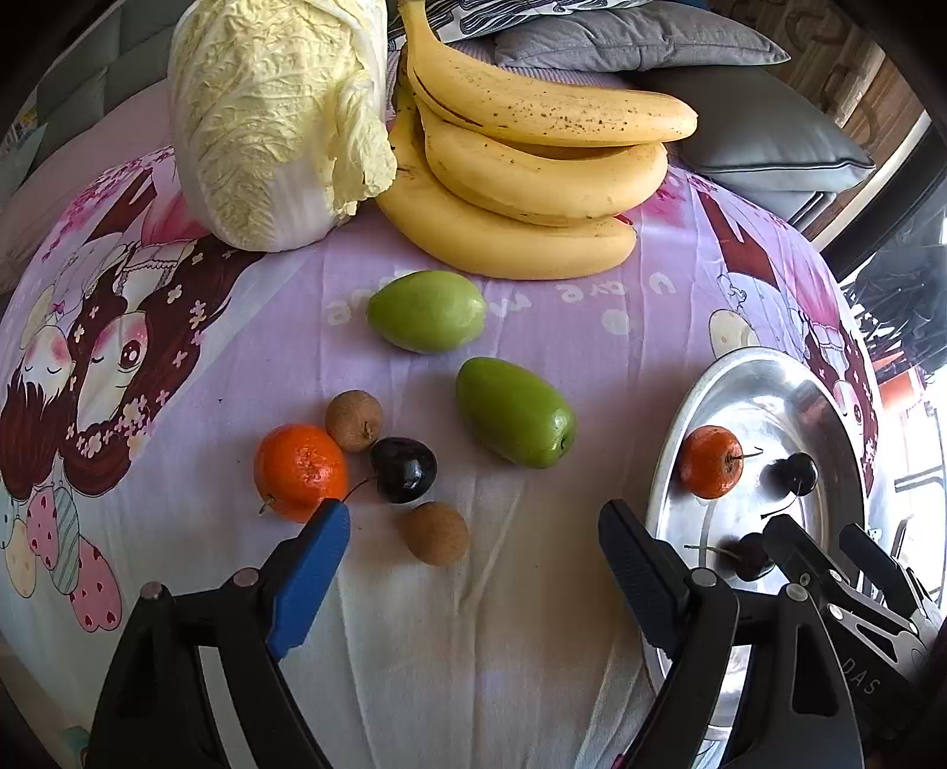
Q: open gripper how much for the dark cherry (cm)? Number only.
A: 2.5
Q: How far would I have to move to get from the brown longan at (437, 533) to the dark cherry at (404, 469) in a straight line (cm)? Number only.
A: 2.8
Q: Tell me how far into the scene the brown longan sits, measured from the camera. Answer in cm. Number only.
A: 13.2
